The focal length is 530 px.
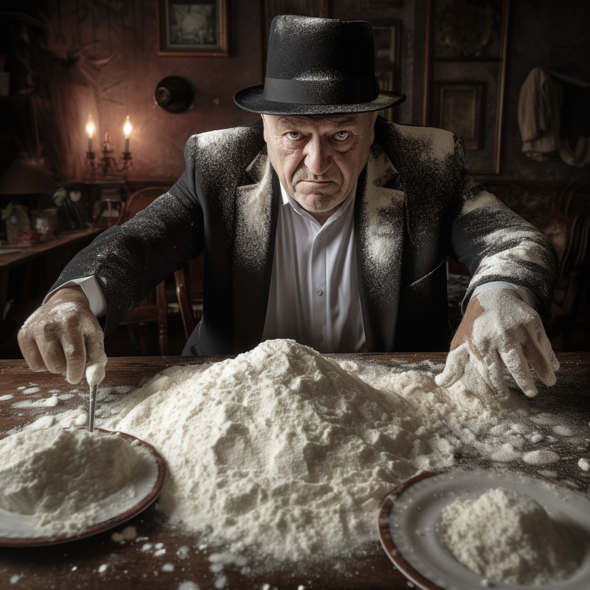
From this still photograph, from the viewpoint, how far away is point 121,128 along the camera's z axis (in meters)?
4.61

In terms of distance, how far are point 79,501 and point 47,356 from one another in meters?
0.40

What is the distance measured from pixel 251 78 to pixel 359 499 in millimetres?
4384

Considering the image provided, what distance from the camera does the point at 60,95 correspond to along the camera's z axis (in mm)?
4191

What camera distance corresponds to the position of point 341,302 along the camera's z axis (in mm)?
1800

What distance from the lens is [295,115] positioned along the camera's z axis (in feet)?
4.43

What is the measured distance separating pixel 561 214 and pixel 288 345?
342 cm

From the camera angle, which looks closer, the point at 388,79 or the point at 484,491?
the point at 484,491

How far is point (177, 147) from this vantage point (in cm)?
466

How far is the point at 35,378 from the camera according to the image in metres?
1.24

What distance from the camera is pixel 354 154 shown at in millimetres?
1510

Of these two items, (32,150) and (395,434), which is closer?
(395,434)

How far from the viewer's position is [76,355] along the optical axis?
1020 mm

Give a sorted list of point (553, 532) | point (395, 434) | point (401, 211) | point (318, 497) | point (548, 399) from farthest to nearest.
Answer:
point (401, 211) → point (548, 399) → point (395, 434) → point (318, 497) → point (553, 532)

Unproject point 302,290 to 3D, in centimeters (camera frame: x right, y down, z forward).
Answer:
(3, -2, 182)

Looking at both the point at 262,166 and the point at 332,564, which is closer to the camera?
the point at 332,564

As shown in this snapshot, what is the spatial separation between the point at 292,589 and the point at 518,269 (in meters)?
0.92

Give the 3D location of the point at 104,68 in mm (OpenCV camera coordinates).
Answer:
(-1602, -1908, 4500)

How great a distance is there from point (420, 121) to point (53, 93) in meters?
2.97

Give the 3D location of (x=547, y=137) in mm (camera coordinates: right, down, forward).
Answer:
(2169, -1353, 4590)

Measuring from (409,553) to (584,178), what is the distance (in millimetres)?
4951

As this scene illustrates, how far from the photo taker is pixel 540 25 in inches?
176

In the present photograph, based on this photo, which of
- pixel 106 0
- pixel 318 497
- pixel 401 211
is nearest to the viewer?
pixel 318 497
